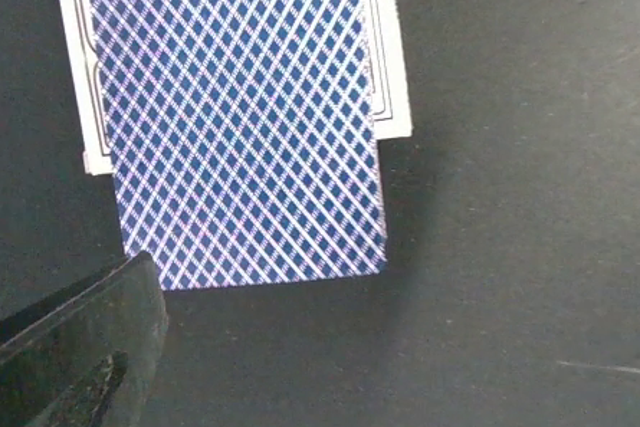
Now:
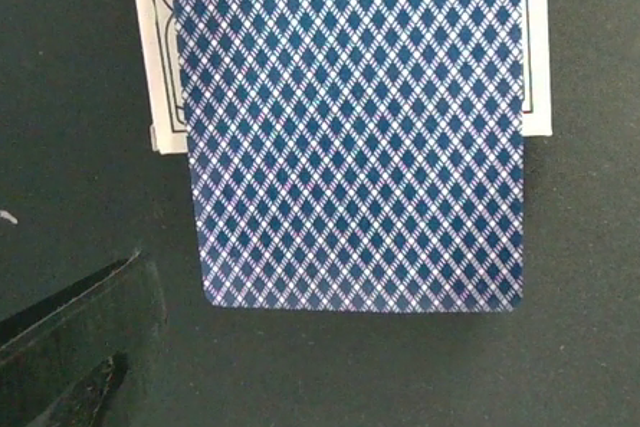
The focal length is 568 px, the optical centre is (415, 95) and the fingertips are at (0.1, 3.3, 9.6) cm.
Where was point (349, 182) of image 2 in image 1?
[241, 177]
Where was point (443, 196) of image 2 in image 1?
[315, 183]
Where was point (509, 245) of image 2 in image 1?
[370, 218]
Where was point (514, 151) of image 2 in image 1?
[366, 144]
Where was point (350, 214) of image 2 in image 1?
[243, 204]
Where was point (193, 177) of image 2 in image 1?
[117, 185]
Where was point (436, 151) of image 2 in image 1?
[307, 148]
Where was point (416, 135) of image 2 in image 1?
[291, 137]
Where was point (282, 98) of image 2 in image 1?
[185, 115]
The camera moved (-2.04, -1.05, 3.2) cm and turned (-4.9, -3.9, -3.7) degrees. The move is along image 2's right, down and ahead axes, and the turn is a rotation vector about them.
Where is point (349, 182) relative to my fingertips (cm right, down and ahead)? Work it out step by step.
Same point in image 1: (241, 177)
Lens distortion: small
Corrected for the turn = (241, 177) rotated by (4.9, 3.9, 3.7) degrees = (280, 117)
Shift in x = 280 - 349 = -69 px
Pixels from centre = 280 - 415 = -135 px
Depth = (focal length * move right - pixels from centre * move ahead) / shift = (568 * (-2.04) - (-135) * 3.2) / (-69) = (-1158.72 - (-432)) / (-69) = -726.72 / (-69) = 10.5 cm
Right of the camera = (x - centre x) * depth / focal length = (349 - 415) * 10.5 / 568 = -1.2 cm
Down from the camera = (y - centre y) * depth / focal length = (182 - 95) * 10.5 / 568 = 1.6 cm
Offset = (right, down, depth) - fingertips = (-1.2, 1.6, 10.5) - (0.1, 3.3, 9.6) = (-1.3, -1.7, 0.9) cm
Between the fingers? no
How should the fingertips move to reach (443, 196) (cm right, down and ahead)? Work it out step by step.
Same point in image 1: (315, 183)
Lens distortion: small
Corrected for the turn = (315, 183) rotated by (4.9, 3.9, 3.7) degrees = (351, 128)
Shift in x = 351 - 443 = -92 px
Pixels from centre = 351 - 415 = -64 px
Depth = (focal length * move right - pixels from centre * move ahead) / shift = (568 * (-2.04) - (-64) * 3.2) / (-92) = (-1158.72 - (-204.8)) / (-92) = -953.92 / (-92) = 10.4 cm
Right of the camera = (x - centre x) * depth / focal length = (443 - 415) * 10.4 / 568 = 0.5 cm
Down from the camera = (y - centre y) * depth / focal length = (196 - 95) * 10.4 / 568 = 1.8 cm
Offset = (right, down, depth) - fingertips = (0.5, 1.8, 10.4) - (0.1, 3.3, 9.6) = (0.4, -1.5, 0.8) cm
Between the fingers? maybe
